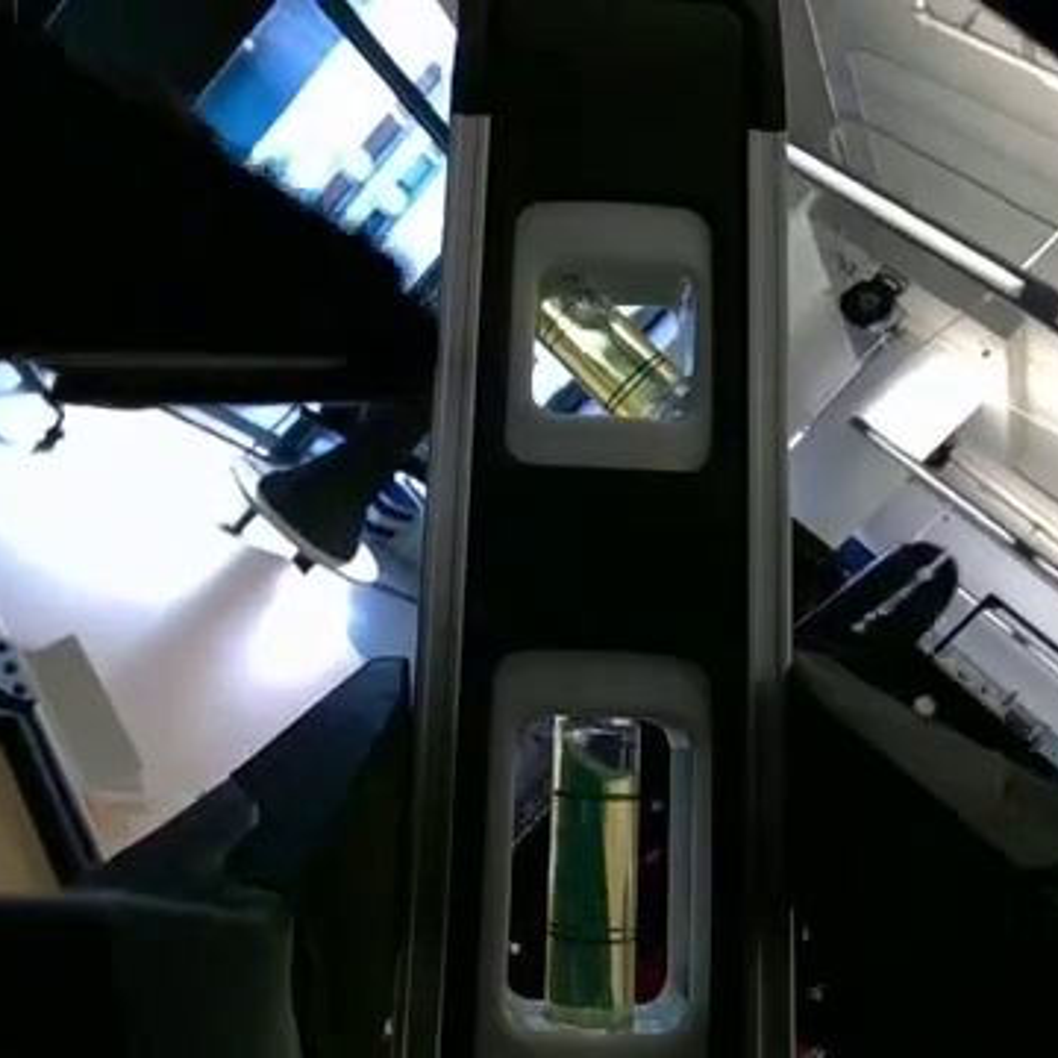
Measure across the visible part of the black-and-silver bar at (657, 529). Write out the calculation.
Actual size: about 3.8 cm
Endpoints: (427, 529), (789, 529)
Size in the image = 789 - 427 = 362 px
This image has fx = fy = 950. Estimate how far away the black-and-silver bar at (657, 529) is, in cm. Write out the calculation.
Distance = focal length * actual size / size in the image = 950 * 3.8 / 362 = 10.0 cm
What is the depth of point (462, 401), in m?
0.101
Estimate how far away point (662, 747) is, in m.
0.100
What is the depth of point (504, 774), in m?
0.096
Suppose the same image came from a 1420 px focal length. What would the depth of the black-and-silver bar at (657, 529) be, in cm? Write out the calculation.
Distance = focal length * actual size / size in the image = 1420 * 3.8 / 362 = 14.9 cm
